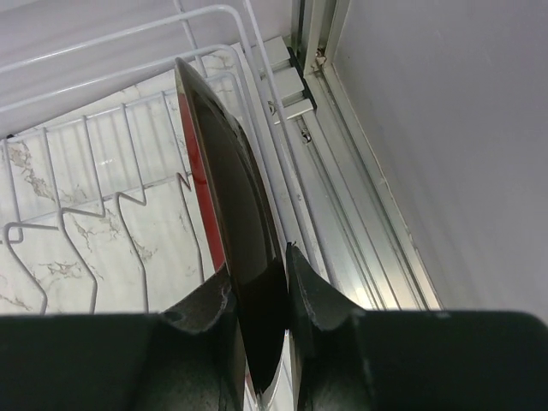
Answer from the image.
Which lies at the greater depth: the surface at (65, 151) or the surface at (453, 191)? Answer: That's the surface at (65, 151).
Is the surface at (88, 236) further back in the scene than the surface at (455, 76)? Return a boolean. Answer: True
please estimate depth for the surface at (188, 291)
Give it in centimeters. Answer: Approximately 24.6 centimetres.
What's the range from the camera to the surface at (193, 207)? Give it in centimeters. Answer: It's 25.1 centimetres away.
